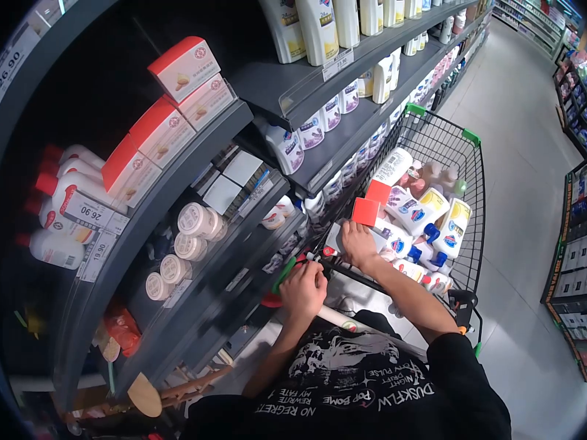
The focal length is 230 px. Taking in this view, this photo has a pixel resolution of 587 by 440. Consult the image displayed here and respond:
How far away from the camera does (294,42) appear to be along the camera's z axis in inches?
14.90

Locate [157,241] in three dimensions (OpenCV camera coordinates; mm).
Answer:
(-325, 49, 464)

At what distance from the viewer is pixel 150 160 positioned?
237 millimetres

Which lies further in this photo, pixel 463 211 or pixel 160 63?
pixel 463 211

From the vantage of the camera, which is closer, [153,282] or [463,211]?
[153,282]

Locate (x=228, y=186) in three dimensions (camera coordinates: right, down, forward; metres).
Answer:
(-0.135, -0.069, 0.448)

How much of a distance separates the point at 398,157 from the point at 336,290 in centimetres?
91.5

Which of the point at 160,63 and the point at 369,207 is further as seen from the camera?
the point at 369,207

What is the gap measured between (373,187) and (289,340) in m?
0.492

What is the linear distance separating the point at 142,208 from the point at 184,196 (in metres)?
0.230

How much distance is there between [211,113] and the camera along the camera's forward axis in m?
0.266

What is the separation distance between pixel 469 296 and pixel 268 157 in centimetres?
74.2

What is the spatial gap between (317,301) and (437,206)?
1.694ft

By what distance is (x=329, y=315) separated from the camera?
417 mm

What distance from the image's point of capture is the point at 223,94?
0.259m

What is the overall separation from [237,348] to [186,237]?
1021 mm

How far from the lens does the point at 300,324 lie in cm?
39.2

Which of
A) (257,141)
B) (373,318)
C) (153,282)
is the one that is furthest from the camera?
(257,141)

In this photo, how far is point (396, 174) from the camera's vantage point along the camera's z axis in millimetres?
693

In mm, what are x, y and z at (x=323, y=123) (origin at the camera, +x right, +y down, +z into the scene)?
(93, -309, 671)

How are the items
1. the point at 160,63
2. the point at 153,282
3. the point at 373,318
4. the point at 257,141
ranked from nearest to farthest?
1. the point at 160,63
2. the point at 153,282
3. the point at 373,318
4. the point at 257,141

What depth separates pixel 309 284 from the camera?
40.7 cm

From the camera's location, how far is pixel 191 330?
0.648 meters
